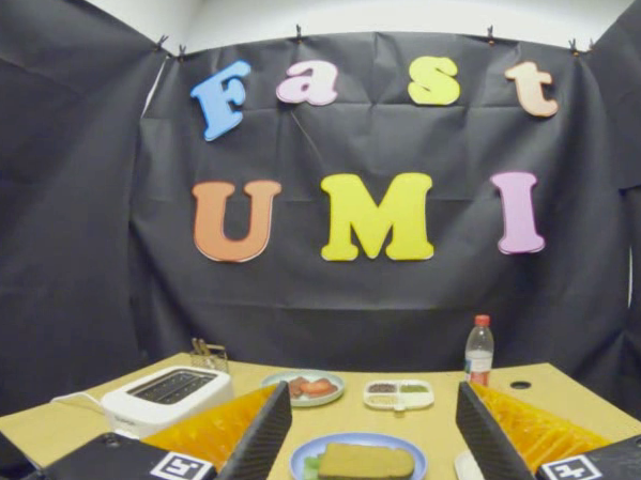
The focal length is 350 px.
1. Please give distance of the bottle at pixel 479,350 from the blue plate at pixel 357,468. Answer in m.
0.428 m.
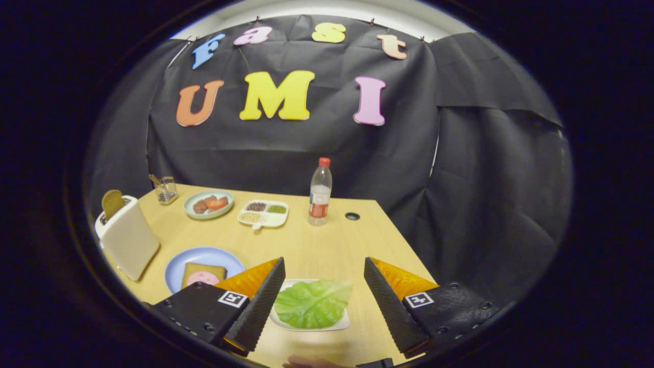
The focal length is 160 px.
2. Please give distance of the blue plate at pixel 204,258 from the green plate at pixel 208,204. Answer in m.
0.281 m.
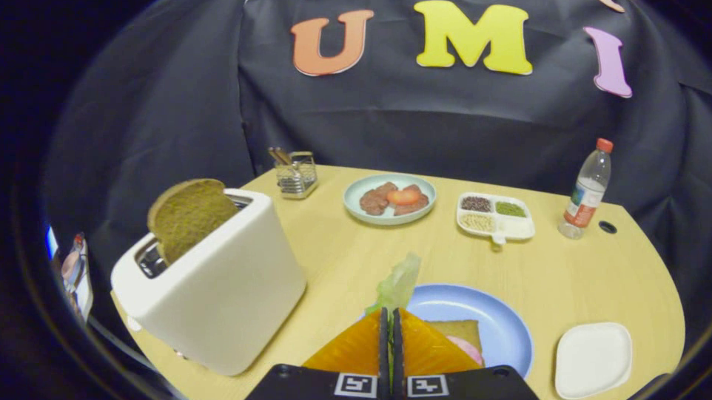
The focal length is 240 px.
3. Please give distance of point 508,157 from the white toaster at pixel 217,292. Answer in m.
0.782 m.
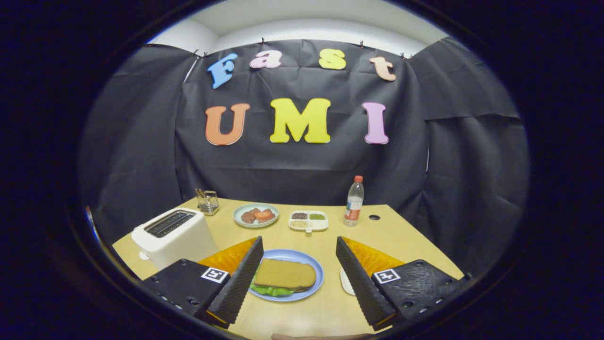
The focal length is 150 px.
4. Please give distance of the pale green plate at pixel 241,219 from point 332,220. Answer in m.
0.387 m.
